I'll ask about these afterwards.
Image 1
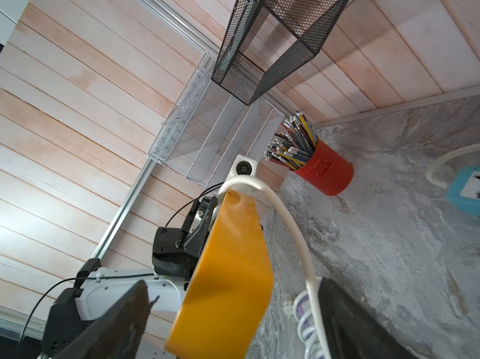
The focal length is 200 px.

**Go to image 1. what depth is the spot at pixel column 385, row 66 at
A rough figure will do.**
0.42 m.

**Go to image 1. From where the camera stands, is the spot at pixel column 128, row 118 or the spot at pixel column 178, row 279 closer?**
The spot at pixel column 178, row 279.

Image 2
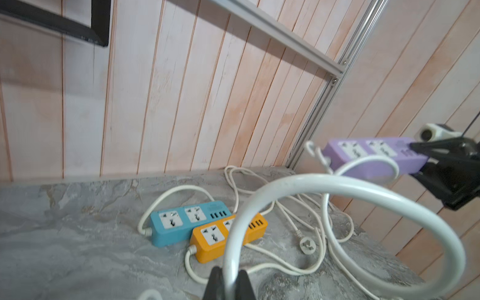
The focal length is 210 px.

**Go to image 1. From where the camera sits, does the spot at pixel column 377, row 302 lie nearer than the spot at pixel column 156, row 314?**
Yes.

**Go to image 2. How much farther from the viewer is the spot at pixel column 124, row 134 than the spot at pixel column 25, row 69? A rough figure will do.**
0.13 m.

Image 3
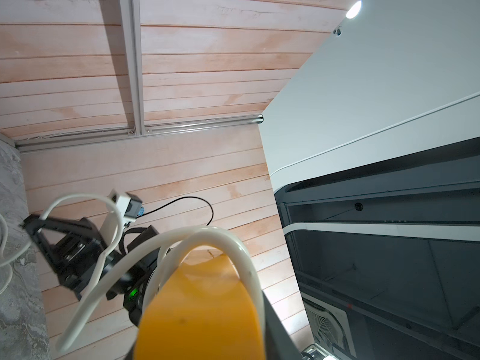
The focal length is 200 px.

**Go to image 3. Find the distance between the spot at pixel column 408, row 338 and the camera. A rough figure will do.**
1.95 m.

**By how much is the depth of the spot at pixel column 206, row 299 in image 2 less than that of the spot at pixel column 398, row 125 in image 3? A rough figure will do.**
1.39 m.

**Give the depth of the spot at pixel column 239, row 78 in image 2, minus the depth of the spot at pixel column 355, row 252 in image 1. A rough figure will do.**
0.18 m.

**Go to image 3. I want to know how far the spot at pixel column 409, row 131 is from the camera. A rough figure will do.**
1.43 m.

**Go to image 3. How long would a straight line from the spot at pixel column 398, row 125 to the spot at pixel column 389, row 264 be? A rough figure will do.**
1.69 m.

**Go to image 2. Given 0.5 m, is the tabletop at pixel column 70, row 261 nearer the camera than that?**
Yes.

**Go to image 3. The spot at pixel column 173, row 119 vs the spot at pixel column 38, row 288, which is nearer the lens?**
The spot at pixel column 38, row 288.

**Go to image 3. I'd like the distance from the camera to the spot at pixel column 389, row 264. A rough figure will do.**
2.45 m.

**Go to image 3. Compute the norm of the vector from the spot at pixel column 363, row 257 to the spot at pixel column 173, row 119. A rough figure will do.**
2.83 m.

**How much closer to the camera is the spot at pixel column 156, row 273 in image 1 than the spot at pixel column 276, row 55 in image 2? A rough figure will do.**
0.26 m.

